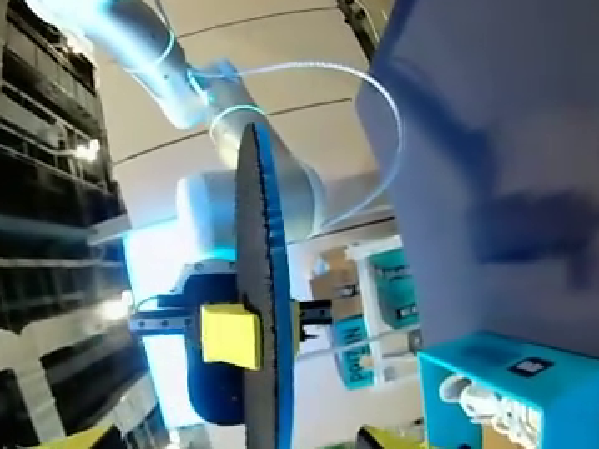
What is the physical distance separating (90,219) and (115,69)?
15.095ft

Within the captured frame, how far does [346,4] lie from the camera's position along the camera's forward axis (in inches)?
90.99

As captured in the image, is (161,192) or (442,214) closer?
(442,214)

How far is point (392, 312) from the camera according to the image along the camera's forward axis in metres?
1.879

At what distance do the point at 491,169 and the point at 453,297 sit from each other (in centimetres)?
32.1

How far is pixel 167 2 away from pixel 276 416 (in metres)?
2.846

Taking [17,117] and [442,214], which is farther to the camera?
[17,117]

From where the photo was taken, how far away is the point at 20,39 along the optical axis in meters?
4.381

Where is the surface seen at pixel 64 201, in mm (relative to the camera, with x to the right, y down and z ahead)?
(-4004, -591, 5156)

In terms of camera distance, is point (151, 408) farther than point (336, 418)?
Yes

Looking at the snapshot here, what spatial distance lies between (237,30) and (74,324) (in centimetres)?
498.3

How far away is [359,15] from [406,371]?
241.2 cm

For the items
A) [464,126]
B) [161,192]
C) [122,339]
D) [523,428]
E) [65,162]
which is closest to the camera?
[523,428]

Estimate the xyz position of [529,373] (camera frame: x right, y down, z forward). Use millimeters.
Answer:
(301, 162, 348)

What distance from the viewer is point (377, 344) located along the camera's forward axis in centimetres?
176.0

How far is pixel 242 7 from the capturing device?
2203 millimetres

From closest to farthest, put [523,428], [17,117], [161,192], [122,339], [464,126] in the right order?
1. [523,428]
2. [464,126]
3. [161,192]
4. [17,117]
5. [122,339]

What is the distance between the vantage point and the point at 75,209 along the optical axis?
5407 mm

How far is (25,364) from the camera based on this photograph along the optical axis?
3.425 metres

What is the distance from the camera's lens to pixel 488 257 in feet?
1.827

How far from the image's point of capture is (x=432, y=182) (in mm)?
707

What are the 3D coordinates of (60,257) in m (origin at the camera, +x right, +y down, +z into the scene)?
(-3.821, 0.388, 4.756)

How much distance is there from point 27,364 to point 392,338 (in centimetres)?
463.4
